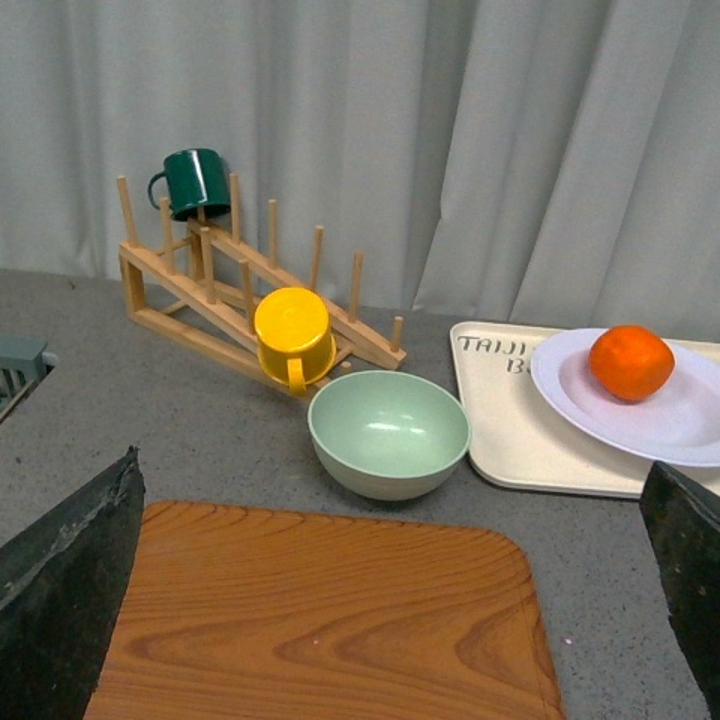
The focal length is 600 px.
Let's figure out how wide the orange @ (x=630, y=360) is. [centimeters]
7.8
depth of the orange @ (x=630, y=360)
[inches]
23.4
